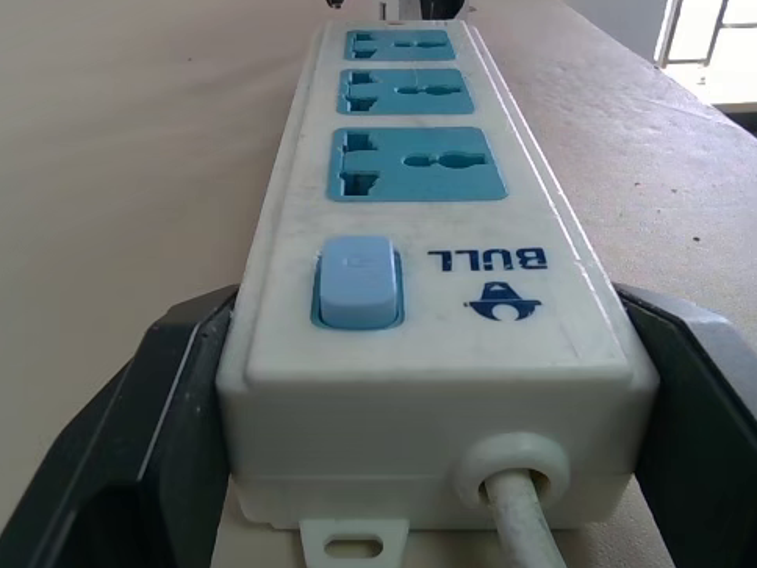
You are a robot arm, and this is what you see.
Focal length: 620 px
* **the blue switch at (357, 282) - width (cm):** 1.1
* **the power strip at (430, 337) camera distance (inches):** 3.2
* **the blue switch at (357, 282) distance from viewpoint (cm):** 8.5
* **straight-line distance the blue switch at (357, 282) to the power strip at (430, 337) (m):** 0.013
